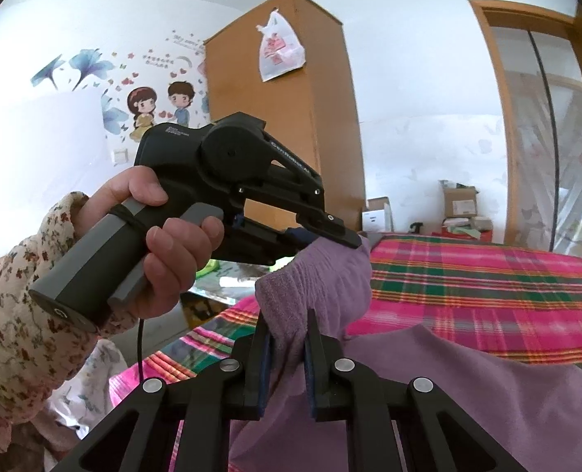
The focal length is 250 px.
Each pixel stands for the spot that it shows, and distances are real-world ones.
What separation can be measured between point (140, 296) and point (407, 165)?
1.593 meters

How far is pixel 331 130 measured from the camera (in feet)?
4.069

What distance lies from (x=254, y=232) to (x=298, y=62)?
3.765 ft

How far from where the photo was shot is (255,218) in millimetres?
1530

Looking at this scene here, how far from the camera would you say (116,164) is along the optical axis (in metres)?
1.146

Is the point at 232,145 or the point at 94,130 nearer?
the point at 232,145

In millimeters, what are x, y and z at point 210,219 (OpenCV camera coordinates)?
(-47, -10, 143)

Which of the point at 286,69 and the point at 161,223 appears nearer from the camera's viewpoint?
the point at 161,223

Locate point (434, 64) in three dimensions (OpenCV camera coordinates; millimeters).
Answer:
(849, -1038, 1074)

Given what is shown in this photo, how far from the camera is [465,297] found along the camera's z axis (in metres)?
0.334

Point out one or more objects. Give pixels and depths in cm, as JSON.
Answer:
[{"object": "white plastic bag", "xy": [281, 46], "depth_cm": 95.3}, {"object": "wooden wardrobe", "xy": [291, 112], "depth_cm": 115.9}]

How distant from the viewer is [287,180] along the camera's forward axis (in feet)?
0.565

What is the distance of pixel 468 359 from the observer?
0.191 meters

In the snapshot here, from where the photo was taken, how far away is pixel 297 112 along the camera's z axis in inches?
44.93

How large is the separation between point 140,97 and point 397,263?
5.270 feet

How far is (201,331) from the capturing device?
0.349 m

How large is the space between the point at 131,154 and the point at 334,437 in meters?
1.563

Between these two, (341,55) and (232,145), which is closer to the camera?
(232,145)
